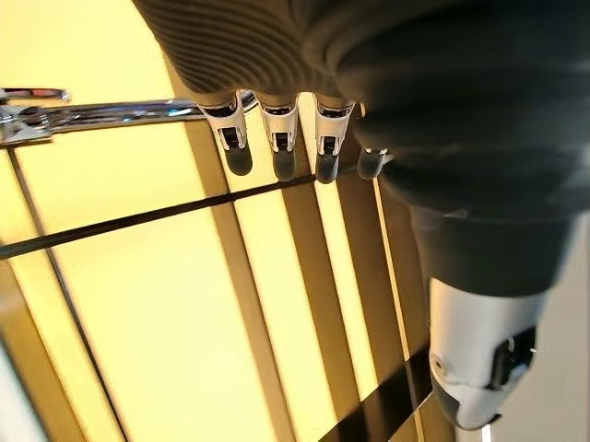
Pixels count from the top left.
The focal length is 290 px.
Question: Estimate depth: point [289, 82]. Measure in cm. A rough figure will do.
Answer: 8

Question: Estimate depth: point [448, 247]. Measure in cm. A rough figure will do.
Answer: 6

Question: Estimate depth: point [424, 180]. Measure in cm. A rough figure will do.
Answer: 6

